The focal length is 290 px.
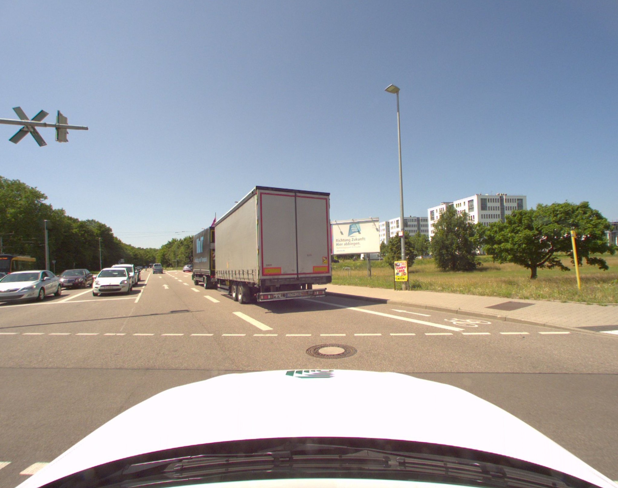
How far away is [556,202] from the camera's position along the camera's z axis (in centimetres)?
2444

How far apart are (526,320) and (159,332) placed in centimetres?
826

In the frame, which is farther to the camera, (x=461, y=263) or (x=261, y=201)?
(x=461, y=263)

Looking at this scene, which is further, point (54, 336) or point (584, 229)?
point (584, 229)

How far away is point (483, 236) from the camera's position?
94.8ft

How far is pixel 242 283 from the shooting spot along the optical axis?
37.0 ft

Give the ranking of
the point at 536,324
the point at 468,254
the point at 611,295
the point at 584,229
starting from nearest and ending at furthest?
the point at 536,324
the point at 611,295
the point at 584,229
the point at 468,254

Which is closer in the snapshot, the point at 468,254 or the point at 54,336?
the point at 54,336

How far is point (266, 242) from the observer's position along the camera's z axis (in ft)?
27.8

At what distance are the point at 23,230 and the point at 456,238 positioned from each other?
9052 cm

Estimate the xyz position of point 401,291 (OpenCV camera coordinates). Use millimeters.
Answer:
(3906, 1968, 12376)

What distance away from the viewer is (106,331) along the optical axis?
6.86 metres

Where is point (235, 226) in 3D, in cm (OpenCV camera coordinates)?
(-282, -66, 1129)

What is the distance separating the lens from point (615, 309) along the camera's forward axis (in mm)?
6713

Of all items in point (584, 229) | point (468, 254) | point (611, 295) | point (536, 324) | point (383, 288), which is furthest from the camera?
point (468, 254)

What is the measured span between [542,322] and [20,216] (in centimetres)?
8870

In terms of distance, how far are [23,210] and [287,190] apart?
83469mm

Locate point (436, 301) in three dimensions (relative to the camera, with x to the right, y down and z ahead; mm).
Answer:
(4036, 1793, 9299)

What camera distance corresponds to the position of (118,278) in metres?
15.8

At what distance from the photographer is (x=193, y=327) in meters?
7.01

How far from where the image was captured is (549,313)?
266 inches

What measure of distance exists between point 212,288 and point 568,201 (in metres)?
29.1

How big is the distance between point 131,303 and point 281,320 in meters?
8.23
